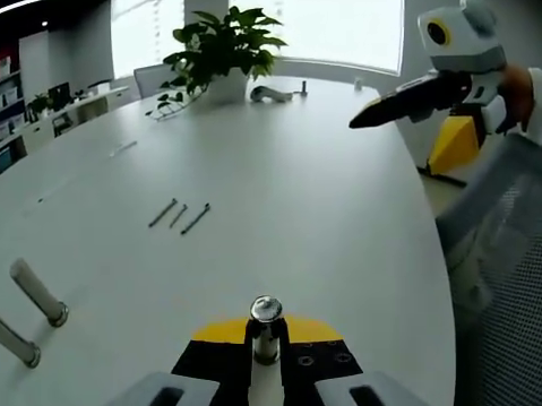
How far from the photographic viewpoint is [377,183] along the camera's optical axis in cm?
32.1

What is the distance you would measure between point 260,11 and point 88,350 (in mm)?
868

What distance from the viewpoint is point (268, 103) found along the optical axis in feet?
2.492

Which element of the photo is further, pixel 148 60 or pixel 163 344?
pixel 148 60

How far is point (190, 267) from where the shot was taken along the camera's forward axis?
194mm

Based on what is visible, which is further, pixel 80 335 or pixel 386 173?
pixel 386 173

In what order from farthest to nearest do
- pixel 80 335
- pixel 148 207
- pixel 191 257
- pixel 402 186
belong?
pixel 402 186 → pixel 148 207 → pixel 191 257 → pixel 80 335

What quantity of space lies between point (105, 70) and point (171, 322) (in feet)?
15.541

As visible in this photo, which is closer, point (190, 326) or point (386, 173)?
point (190, 326)

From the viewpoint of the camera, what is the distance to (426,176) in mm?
1980

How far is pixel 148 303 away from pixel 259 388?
0.349ft

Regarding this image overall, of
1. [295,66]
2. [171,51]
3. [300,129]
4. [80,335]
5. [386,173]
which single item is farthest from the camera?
[171,51]

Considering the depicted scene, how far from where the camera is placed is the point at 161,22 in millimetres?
2317

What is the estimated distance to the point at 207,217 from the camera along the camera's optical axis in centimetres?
25.1

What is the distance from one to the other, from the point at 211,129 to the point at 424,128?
85.88 inches

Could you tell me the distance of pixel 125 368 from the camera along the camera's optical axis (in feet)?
0.366

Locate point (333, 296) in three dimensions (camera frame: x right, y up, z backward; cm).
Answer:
(4.9, -7.3, -17.3)

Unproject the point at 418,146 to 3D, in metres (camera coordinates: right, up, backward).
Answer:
(1.446, 0.567, -1.992)

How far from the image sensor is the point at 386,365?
12.1cm

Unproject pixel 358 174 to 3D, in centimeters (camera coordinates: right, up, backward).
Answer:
(13.1, 4.3, -34.1)

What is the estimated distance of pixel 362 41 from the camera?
177.2 centimetres

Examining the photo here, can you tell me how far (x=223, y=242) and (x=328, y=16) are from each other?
8.054ft

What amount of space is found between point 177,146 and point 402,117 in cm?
38.4
